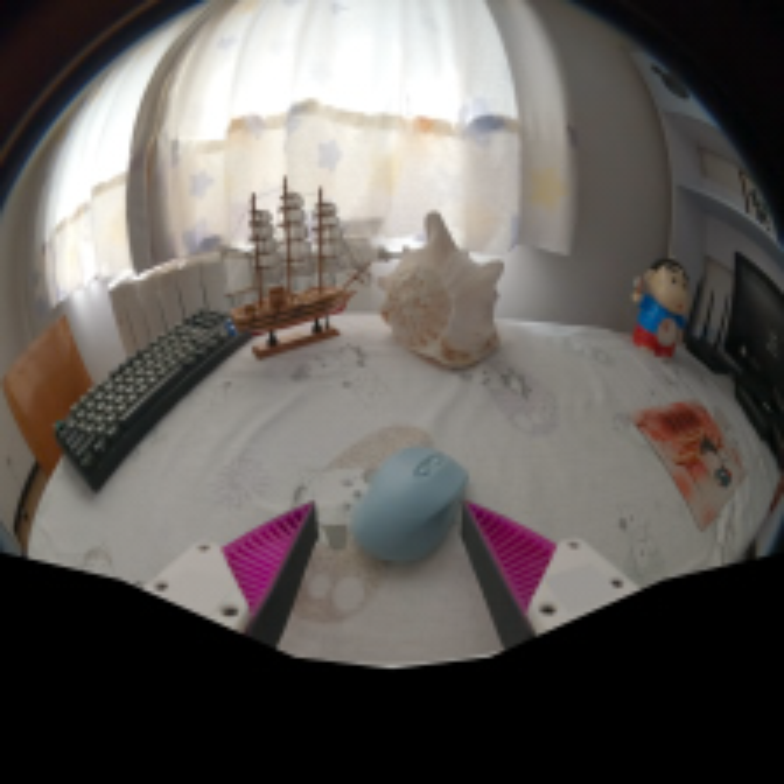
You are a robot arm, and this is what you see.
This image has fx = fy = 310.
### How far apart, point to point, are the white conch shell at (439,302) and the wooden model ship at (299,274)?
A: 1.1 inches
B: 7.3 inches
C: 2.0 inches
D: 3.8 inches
B

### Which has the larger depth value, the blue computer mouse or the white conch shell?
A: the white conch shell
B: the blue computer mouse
A

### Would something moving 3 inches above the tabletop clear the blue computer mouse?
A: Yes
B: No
A

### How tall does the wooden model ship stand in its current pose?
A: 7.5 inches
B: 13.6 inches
A

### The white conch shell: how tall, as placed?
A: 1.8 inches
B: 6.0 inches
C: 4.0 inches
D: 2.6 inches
B

